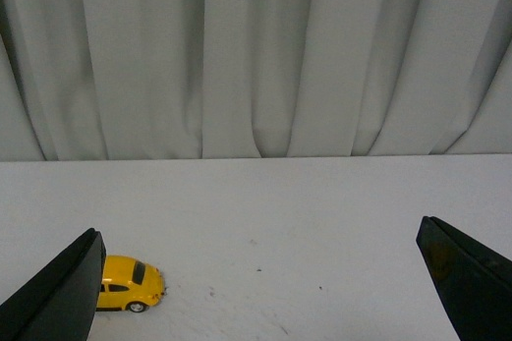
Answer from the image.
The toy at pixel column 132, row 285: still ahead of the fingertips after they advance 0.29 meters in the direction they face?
No

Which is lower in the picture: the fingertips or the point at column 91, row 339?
In the picture, the point at column 91, row 339 appears lower than the fingertips.

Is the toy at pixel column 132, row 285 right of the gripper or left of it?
Looks like left.

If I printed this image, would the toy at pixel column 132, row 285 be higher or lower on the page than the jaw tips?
In the image, the toy at pixel column 132, row 285 appears lower than the jaw tips.

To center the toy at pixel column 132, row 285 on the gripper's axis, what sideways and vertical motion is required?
Shift 0.079 meters left and 0.208 meters down.

